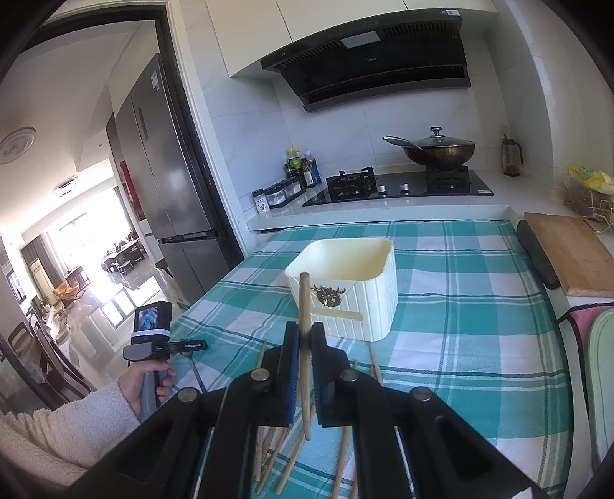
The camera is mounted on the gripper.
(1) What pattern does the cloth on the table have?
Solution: It has a plaid pattern in teal and white.
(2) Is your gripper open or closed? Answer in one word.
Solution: Closed
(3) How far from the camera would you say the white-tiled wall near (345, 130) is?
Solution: 113.4 cm.
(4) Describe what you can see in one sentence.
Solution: In a kitchen, a gripper is over a covered table with a cream bin and several thin sticks, while a hand at the left holds another device and a stove with a lidded pan stands behind.
